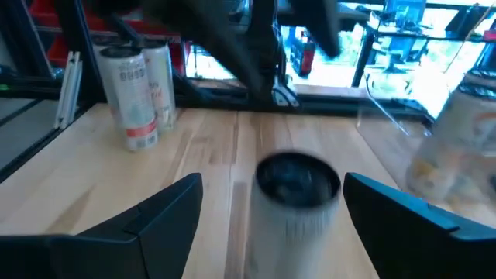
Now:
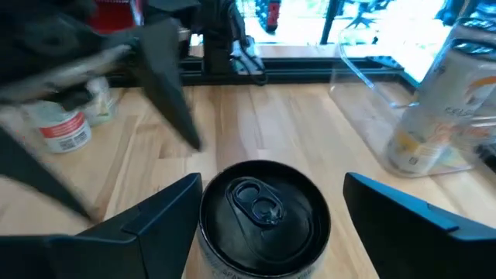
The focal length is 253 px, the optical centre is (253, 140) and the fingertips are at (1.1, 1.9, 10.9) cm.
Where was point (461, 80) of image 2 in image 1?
[467, 115]
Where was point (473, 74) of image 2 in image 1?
[477, 110]
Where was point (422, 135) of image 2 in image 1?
[436, 161]
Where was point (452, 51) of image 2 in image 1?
[459, 91]
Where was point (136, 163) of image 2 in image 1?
[189, 167]
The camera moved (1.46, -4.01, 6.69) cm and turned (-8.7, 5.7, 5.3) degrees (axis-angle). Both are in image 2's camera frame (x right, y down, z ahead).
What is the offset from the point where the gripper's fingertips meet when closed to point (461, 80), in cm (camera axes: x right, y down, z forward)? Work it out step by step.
Match in image 1: (467, 115)
Lens distortion: small
With the camera's turn undone = (467, 115) rotated by (8.7, -5.7, -5.3) degrees = (428, 61)
Disparity in x = 428 − 461 = -33 px
Pixels from centre = 428 − 253 = 175 px
Depth = (focal length × move right − pixels from centre × move ahead) ÷ disparity = (253 × 1.46 − 175 × 6.69) ÷ (-33) = (369.38 − 1170.75) ÷ (-33) = -801.37 ÷ (-33) = 24.3 cm
Right of the camera ≈ 20.3 cm
Down from the camera ≈ -5.9 cm
Offset = (right, down, depth) − fingertips = (20.3, -5.9, 24.3) − (1.1, 1.9, 10.9) = (19.2, -7.8, 13.4) cm
If I closed now, would that point be between the fingertips? no
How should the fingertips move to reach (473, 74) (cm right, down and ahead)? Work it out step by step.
Match in image 1: (477, 110)
Lens distortion: small
With the camera's turn undone = (477, 110) rotated by (8.7, -5.7, -5.3) degrees = (437, 55)
Disparity in x = 437 − 473 = -36 px
Pixels from centre = 437 − 253 = 184 px
Depth = (focal length × move right − pixels from centre × move ahead) ÷ disparity = (253 × 1.46 − 184 × 6.69) ÷ (-36) = (369.38 − 1230.96) ÷ (-36) = -861.58 ÷ (-36) = 23.9 cm
Right of the camera ≈ 21.1 cm
Down from the camera ≈ -6.3 cm
Offset = (right, down, depth) − fingertips = (21.1, -6.3, 23.9) − (1.1, 1.9, 10.9) = (20.0, -8.2, 13.0) cm
If I closed now, would that point be between the fingertips? no
